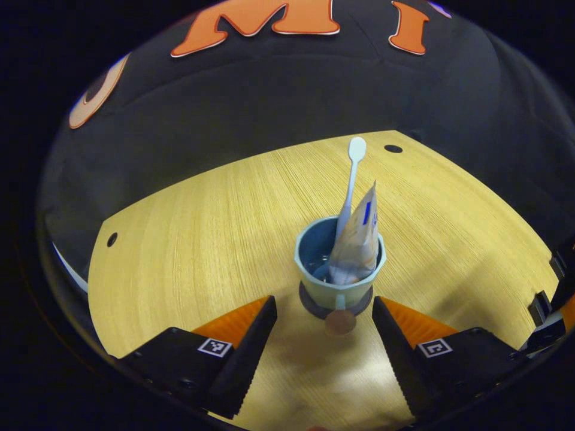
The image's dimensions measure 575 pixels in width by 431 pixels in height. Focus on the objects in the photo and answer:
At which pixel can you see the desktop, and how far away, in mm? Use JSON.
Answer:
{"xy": [194, 239], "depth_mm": 299}

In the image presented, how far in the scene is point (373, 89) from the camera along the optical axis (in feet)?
1.138

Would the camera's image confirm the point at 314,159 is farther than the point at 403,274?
Yes

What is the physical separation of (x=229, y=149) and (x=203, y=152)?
59 mm

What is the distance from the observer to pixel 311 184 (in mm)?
347

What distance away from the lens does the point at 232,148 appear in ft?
1.292

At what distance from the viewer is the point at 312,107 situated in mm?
362

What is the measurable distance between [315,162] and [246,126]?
17.6 centimetres

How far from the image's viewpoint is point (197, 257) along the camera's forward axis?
0.275 metres

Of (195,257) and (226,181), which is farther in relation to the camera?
(226,181)

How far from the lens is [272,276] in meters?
0.235

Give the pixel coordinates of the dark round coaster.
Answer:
[308, 306]

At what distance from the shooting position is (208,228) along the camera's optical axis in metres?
0.311

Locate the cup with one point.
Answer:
(338,290)

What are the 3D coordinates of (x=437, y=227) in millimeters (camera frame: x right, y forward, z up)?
(253, 253, -22)

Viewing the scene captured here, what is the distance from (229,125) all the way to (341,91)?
0.851 feet

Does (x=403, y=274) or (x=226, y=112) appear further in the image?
(x=226, y=112)

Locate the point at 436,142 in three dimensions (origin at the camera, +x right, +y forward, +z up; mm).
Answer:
(480, 450, 291)

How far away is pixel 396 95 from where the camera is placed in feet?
1.224

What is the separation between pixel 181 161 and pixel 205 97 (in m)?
0.166
